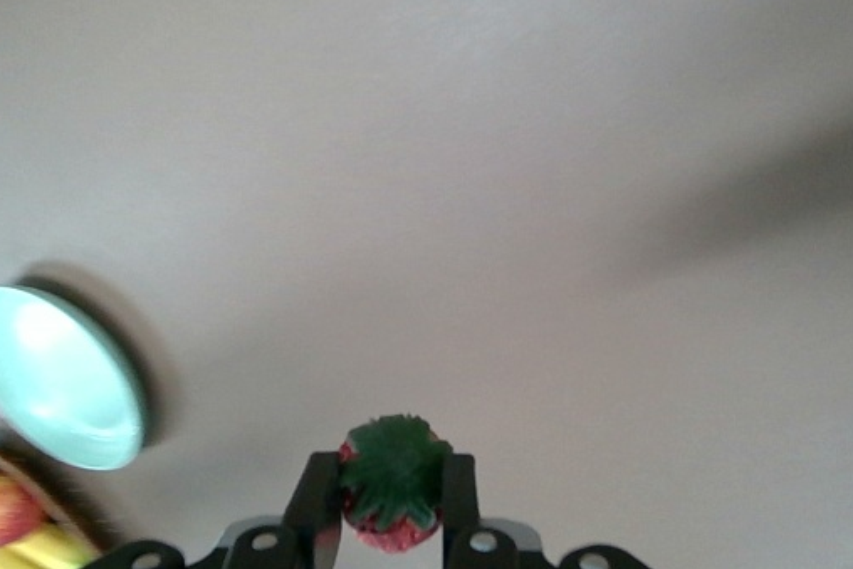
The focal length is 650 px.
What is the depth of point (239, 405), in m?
0.539
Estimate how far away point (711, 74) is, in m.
0.303
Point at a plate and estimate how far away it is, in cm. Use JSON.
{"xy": [51, 370], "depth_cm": 61.9}
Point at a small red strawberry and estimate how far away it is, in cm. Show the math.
Pixel: (390, 455)
Edges: (380, 547), (400, 414)
Apparent size = sqrt((400 - 380)**2 + (547 - 414)**2) = 134 px
Physical size ~ 3.0 cm
Depth = focal length * physical size / apparent size = 650 * 3.0 / 134 = 14.6 cm
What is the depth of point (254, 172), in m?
0.428
